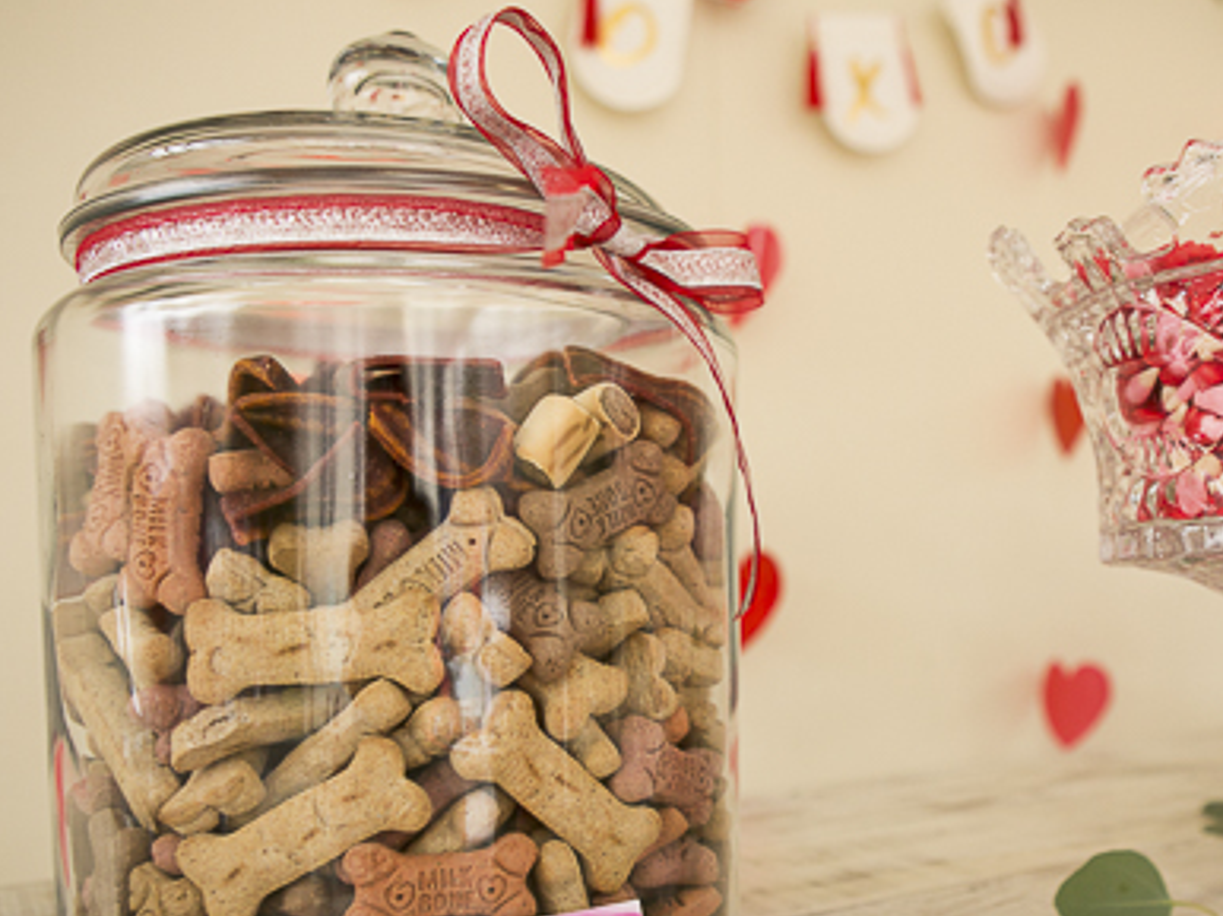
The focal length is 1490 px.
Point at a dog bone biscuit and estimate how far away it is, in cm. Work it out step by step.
Pixel: (312, 648)
Edges: (191, 654), (432, 641)
Span in the image = √((432 - 191)² + (654 - 641)²) = 241 px
Real span ≈ 6.2 cm
Distance = focal length · real span / span in the image = 1490 · 6.2 / 241 = 38.3 cm
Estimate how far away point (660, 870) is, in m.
0.429
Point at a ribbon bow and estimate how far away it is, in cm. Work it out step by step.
Pixel: (603, 223)
Edges: (464, 33), (755, 584)
Span in the image = √((755 - 464)² + (584 - 33)²) = 623 px
Real span ≈ 17.9 cm
Distance = focal length · real span / span in the image = 1490 · 17.9 / 623 = 42.8 cm
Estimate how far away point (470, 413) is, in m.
0.395
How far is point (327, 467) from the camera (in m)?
0.386
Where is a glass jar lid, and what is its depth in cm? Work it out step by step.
Pixel: (321, 179)
Edges: (74, 198), (644, 191)
Span in the image = √((644 - 74)² + (198 - 191)²) = 570 px
Real span ≈ 15.6 cm
Distance = focal length · real span / span in the image = 1490 · 15.6 / 570 = 40.8 cm
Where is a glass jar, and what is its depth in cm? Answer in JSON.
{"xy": [369, 565], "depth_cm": 38.9}
